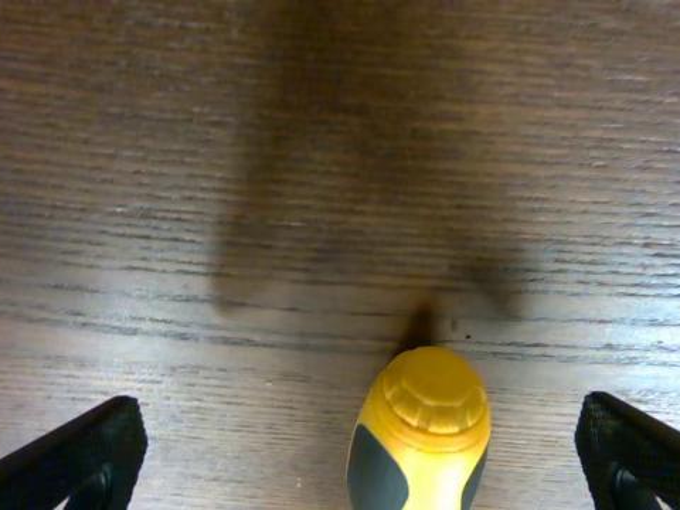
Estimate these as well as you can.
(1) The yellow-and-black screwdriver near x=424, y=422: left or right of the hand?
Solution: right
